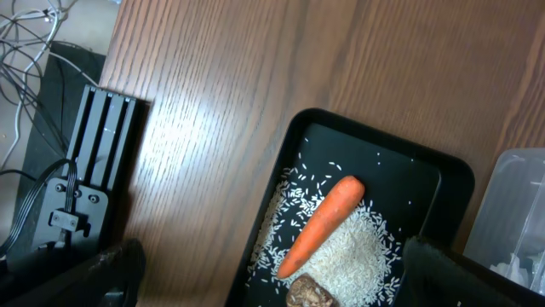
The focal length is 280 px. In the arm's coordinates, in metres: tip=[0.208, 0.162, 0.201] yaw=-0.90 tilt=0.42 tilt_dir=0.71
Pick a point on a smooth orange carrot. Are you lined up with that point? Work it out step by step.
Smooth orange carrot: pixel (322, 226)
Spot straight below the gripper: (276, 179)
Error right in the picture ~ 0.049 m
Error up in the picture ~ -0.046 m
Picture right, in the arm's axes = (cos(yaw), sin(yaw)) = (cos(-0.90), sin(-0.90)) = (0.622, -0.783)
Picture up, in the arm's axes = (-sin(yaw), cos(yaw)) = (0.783, 0.622)
Move = error right * picture right + error up * picture up = 0.049 * (0.622, -0.783) + (-0.046) * (0.783, 0.622) = (-0.006, -0.067) m
New position = tip + move = (0.208, 0.162) + (-0.006, -0.067) = (0.202, 0.095) m
Length of the move = sqrt((-0.006)**2 + (-0.067)**2) = 0.067 m
Lined up (within 0.02 m)? 0.067 >= 0.02, so no
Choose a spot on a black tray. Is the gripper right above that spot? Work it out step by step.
Black tray: pixel (384, 141)
Spot straight below the gripper: (276, 179)
Error right in the picture ~ 0.112 m
Error up in the picture ~ 0.041 m
Picture right, in the arm's axes = (cos(yaw), sin(yaw)) = (cos(-0.90), sin(-0.90)) = (0.622, -0.783)
Picture up, in the arm's axes = (-sin(yaw), cos(yaw)) = (0.783, 0.622)
Move = error right * picture right + error up * picture up = 0.112 * (0.622, -0.783) + 0.041 * (0.783, 0.622) = (0.102, -0.062) m
New position = tip + move = (0.208, 0.162) + (0.102, -0.062) = (0.310, 0.100) m
Length of the move = sqrt(0.102**2 + (-0.062)**2) = 0.119 m
Lined up (within 0.02 m)? 0.119 >= 0.02, so no
